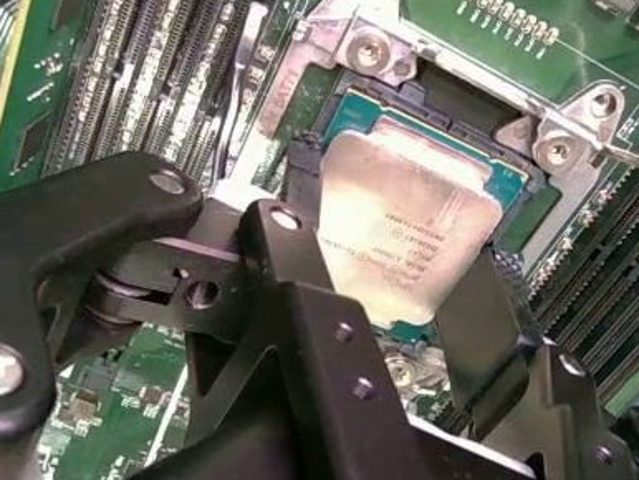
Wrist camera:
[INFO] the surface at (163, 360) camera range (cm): 18.1
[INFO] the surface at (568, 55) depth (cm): 13.7
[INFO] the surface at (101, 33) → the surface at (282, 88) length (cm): 3.8
